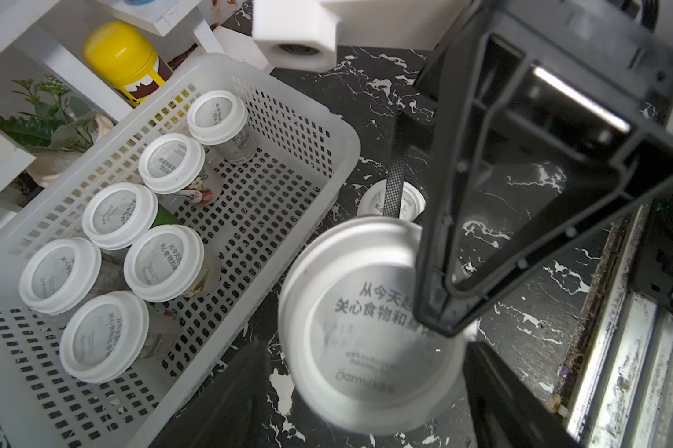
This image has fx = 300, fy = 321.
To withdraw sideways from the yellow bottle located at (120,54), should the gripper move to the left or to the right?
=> Right.
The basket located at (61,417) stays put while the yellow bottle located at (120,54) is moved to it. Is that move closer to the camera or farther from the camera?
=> Closer.
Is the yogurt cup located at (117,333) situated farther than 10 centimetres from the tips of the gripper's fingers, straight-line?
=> Yes.
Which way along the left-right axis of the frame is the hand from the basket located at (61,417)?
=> Right.
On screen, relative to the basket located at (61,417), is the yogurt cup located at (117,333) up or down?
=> Up.
